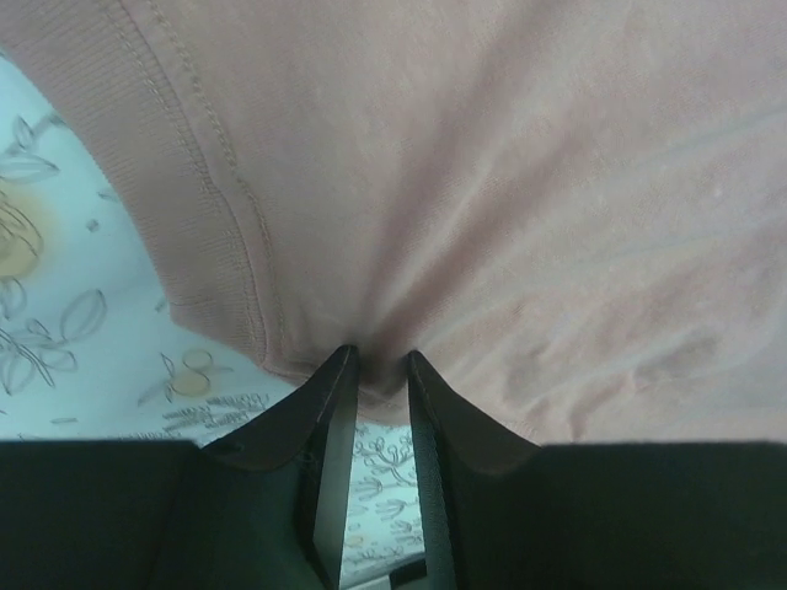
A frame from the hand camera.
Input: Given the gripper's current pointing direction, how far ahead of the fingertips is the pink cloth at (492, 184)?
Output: 19 millimetres.
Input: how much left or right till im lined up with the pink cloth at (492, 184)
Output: 29 millimetres right.
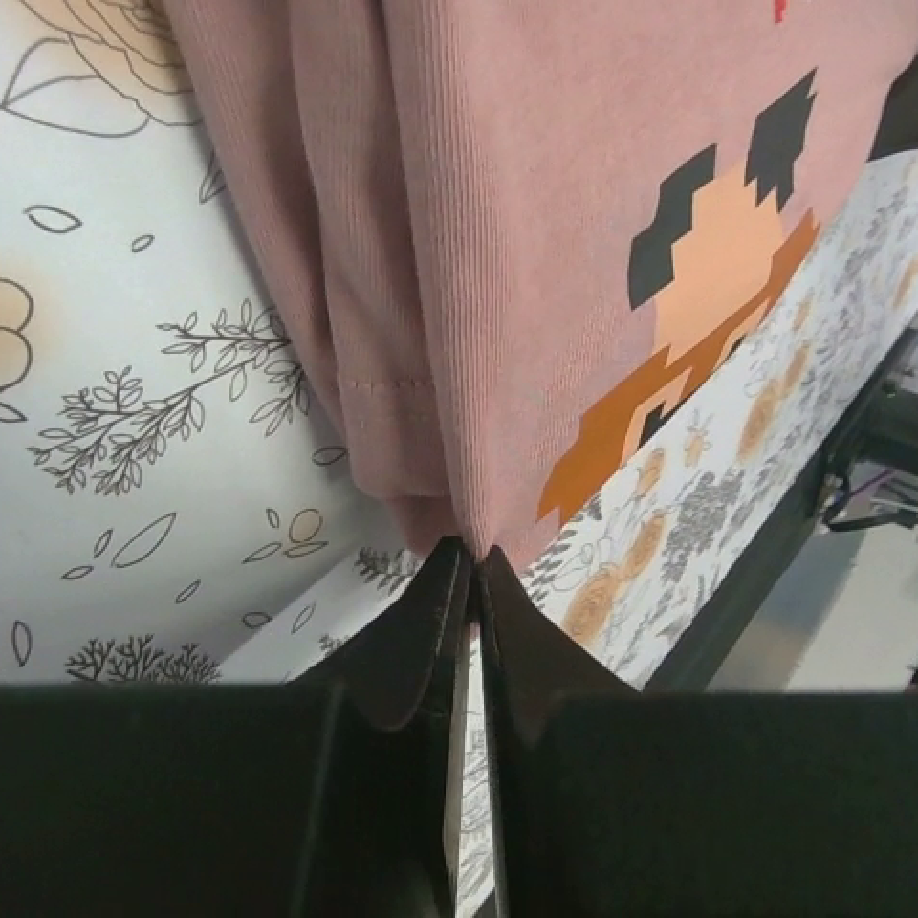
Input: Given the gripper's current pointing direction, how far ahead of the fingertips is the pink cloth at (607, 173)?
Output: 31 millimetres.
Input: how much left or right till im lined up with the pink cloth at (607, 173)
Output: 22 millimetres right.
